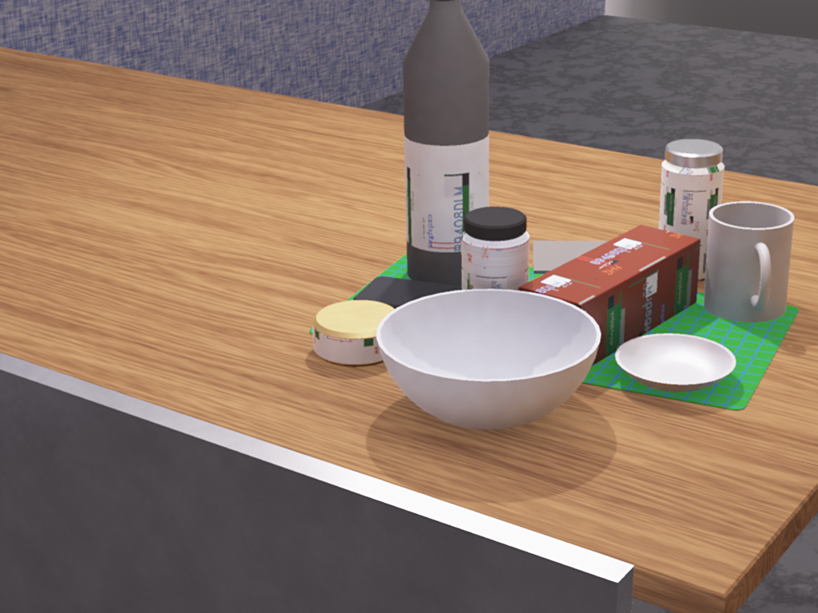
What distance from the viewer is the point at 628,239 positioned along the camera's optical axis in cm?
145.4

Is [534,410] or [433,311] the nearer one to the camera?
[534,410]

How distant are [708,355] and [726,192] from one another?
51.0cm

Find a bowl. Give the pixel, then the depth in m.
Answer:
(675, 361), 1.344 m

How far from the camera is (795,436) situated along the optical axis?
121.9cm

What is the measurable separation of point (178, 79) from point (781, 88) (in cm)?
327.0

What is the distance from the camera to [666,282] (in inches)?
55.89

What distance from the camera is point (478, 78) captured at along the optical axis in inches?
57.31

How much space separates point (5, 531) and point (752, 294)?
2.402ft

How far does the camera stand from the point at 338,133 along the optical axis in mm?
2067

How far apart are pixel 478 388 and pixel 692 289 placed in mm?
387

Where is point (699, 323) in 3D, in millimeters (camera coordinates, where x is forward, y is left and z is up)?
(1433, -286, -17)

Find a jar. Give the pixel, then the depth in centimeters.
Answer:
(691,190), 148.7 centimeters

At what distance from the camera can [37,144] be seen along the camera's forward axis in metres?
2.05

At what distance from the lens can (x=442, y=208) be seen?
1.50 m

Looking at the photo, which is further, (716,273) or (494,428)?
(716,273)

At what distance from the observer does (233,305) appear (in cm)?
150.1

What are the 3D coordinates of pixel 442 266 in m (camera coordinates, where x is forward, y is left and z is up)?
(1.521, -0.035, 0.042)

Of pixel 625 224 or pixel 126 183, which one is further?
pixel 126 183
